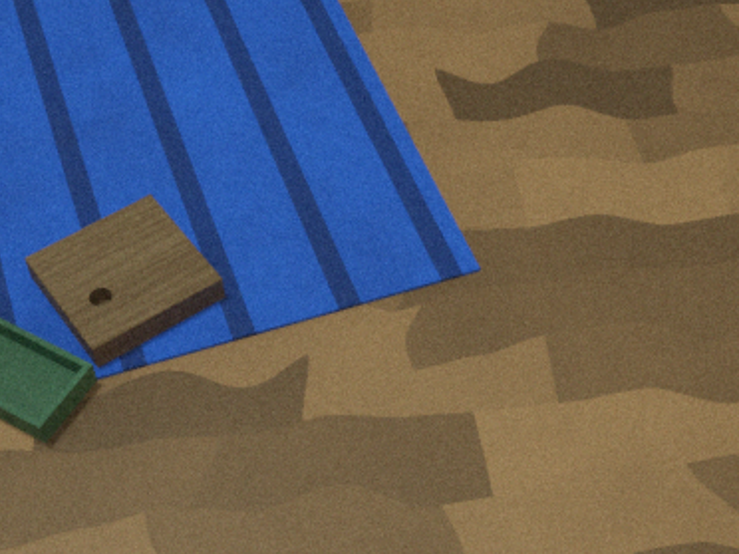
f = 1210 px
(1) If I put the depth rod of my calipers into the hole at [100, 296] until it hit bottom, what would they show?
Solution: 1.0 centimetres.
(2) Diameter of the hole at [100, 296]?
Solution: 1.1 centimetres.
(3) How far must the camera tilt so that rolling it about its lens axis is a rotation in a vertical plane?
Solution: 52°.
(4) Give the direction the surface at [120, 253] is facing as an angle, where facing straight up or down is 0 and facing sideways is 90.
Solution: 0°.
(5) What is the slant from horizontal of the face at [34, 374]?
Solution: 0°.
